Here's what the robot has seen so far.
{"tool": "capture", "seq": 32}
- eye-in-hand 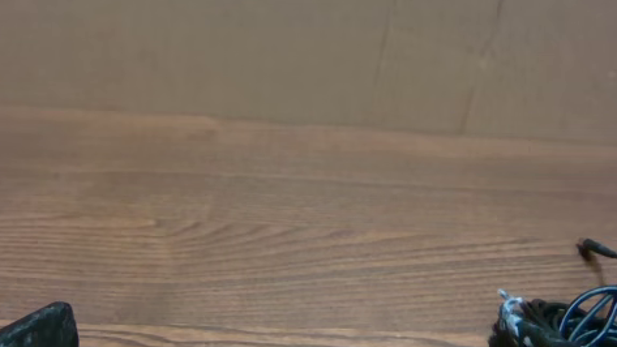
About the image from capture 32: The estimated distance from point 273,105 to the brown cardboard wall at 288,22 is 117 mm.
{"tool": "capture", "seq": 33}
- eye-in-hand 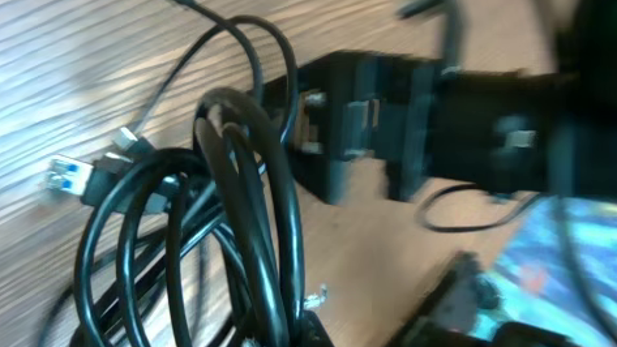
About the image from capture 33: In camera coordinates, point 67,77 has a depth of 292 mm.
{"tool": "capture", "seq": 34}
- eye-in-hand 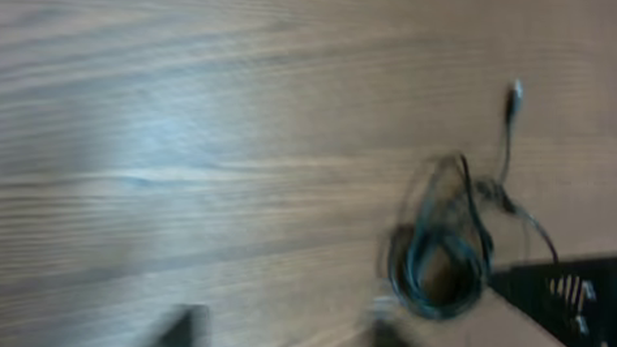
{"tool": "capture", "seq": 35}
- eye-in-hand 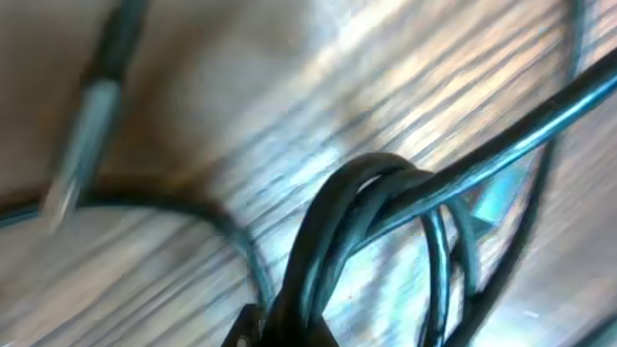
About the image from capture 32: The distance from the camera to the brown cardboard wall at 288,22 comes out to 564 mm.
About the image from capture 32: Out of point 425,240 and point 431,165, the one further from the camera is point 431,165.
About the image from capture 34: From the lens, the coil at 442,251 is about 462 mm away.
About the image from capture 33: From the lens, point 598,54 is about 158 mm away.
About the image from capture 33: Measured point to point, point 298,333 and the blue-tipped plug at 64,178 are 262 mm apart.
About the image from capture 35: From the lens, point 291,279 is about 89 mm away.
